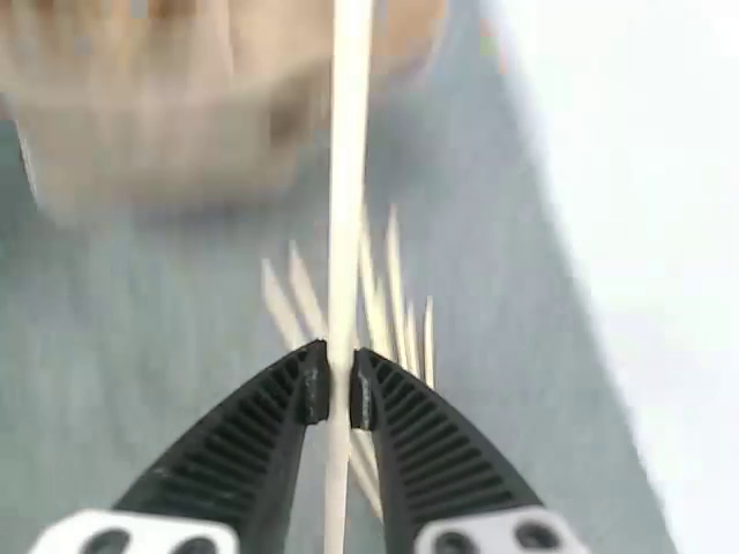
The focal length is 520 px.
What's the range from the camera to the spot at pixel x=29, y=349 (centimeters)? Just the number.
26.4
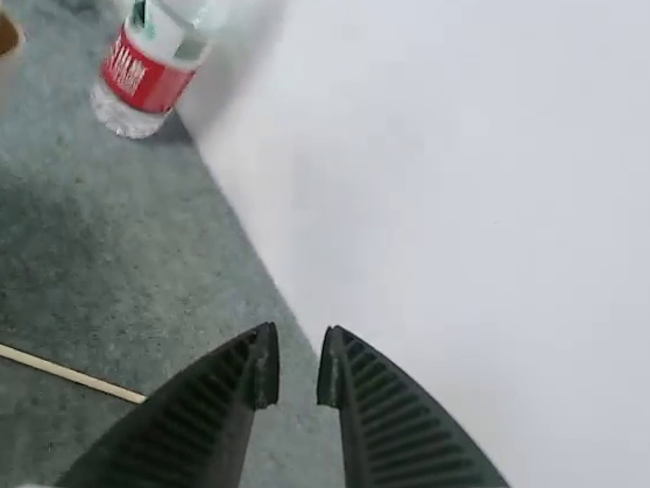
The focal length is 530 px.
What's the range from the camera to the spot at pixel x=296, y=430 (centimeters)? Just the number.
40.6
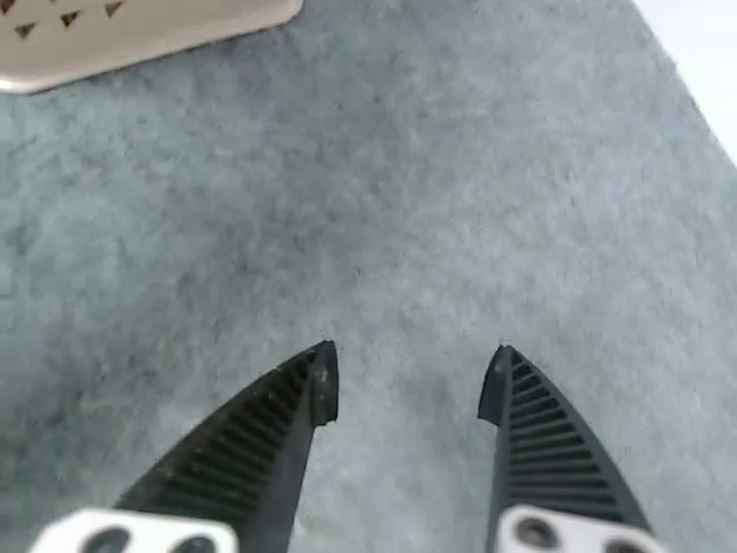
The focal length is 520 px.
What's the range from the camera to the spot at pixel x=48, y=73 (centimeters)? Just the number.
22.8
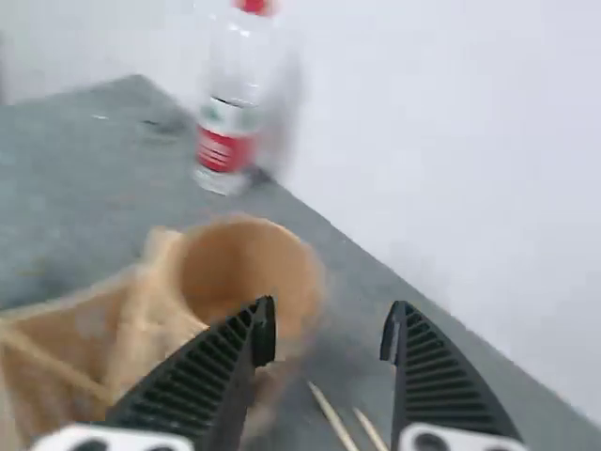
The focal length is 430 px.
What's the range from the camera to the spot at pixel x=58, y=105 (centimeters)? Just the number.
53.5
